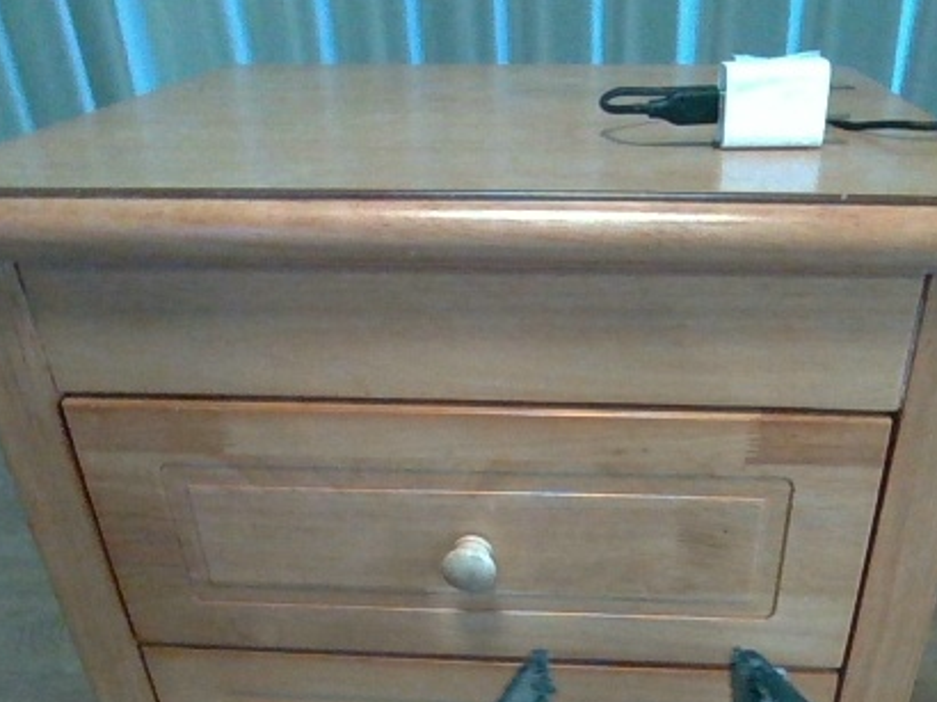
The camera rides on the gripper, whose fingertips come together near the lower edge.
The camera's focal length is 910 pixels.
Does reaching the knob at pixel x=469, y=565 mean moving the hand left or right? Aligning the TCP with the knob at pixel x=469, y=565 requires a shift to the left.
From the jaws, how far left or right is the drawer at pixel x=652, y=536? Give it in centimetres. In the left-right direction, the drawer at pixel x=652, y=536 is displaced from the claw by 3.9 cm to the right.
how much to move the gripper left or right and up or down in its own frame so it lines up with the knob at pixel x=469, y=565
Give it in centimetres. To center the knob at pixel x=469, y=565 on the tool axis, the gripper moves 4.6 cm to the left and 17.7 cm down.
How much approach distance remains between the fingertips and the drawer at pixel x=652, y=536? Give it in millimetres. The remaining forward travel before the fingers are even with the drawer at pixel x=652, y=536 is 278 mm.
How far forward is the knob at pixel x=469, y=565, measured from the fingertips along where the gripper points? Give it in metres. The axial distance from the jaws to the knob at pixel x=469, y=565 is 0.262 m.
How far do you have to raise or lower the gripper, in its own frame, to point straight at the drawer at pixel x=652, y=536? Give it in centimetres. The up/down offset of the drawer at pixel x=652, y=536 from the tool axis, in the end effector's frame, is 17.1 cm down.
